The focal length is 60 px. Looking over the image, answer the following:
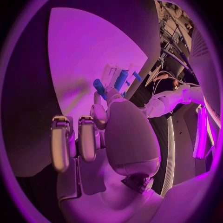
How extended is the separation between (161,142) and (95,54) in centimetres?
203.5

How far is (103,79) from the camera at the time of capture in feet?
0.495

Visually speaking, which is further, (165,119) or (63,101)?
(165,119)

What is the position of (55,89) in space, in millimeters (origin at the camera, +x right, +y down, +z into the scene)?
(-87, -27, 75)

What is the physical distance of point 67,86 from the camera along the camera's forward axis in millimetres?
92

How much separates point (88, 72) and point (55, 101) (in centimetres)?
7.7

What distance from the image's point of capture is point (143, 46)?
161 millimetres

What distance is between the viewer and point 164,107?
11.17 inches

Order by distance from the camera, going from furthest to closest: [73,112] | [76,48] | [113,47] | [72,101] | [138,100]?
[138,100] > [73,112] > [72,101] > [113,47] > [76,48]

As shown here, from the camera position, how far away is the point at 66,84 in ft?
0.285

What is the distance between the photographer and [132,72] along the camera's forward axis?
0.234 m

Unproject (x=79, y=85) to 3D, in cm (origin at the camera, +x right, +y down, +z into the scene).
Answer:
(-5.9, -4.1, 11.1)

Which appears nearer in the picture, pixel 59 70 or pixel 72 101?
pixel 59 70

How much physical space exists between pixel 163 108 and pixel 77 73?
41.6 centimetres

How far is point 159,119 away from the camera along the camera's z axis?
1681 millimetres

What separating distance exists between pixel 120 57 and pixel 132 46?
0.045 m

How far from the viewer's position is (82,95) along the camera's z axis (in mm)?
136
